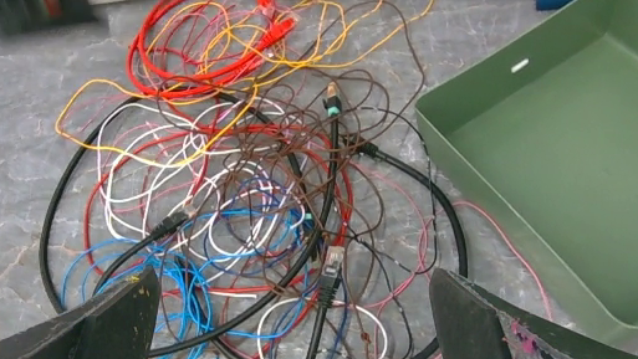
### Which way should the smooth green tray near (x=573, y=145) slide to reach the nearer side edge of the photo, left or right?
Right

### Which way should the gripper drift, right or left, to steer clear of the smooth green tray near (x=573, y=145)?
Left

